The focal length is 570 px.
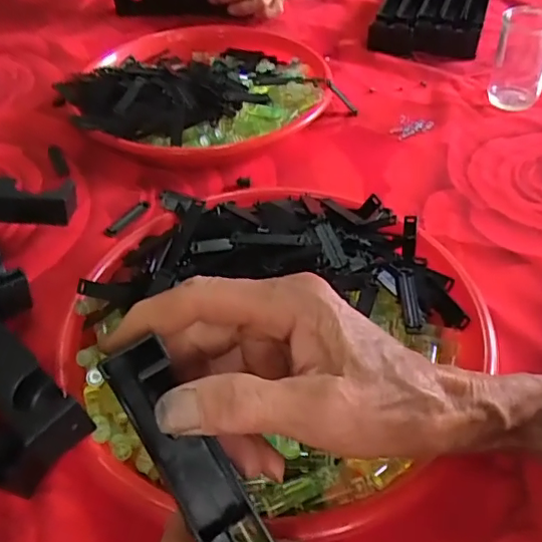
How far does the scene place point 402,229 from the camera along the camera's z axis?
15.47 inches

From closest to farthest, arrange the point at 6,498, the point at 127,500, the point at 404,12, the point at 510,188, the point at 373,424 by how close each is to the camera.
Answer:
1. the point at 373,424
2. the point at 127,500
3. the point at 6,498
4. the point at 510,188
5. the point at 404,12

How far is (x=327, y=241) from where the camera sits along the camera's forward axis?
34.3 centimetres

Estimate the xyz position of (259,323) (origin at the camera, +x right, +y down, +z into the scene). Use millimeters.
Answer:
(-4, 20, 221)

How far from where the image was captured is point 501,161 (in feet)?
1.643

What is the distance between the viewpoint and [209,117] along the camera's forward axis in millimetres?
488

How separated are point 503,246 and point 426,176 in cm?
10.1

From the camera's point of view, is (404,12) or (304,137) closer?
(304,137)

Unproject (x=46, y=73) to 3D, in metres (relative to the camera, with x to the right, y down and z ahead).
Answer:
(-0.255, -0.225, 0.648)

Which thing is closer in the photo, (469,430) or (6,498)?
(469,430)

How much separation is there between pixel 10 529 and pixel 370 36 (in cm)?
58.9

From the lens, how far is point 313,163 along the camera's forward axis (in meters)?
0.494

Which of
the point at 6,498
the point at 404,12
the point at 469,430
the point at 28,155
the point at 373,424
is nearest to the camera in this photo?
the point at 373,424

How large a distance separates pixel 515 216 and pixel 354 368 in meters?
0.301

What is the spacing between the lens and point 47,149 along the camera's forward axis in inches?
20.89

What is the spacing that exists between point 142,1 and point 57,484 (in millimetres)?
622

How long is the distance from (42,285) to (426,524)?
300mm

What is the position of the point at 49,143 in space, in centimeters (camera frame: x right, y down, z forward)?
(-21.5, -12.4, 55.2)

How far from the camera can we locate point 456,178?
0.487 metres

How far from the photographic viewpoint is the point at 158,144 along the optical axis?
0.484 m

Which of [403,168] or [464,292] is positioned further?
[403,168]

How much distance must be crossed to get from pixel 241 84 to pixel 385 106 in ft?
0.494

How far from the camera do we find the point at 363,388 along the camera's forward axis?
0.675ft
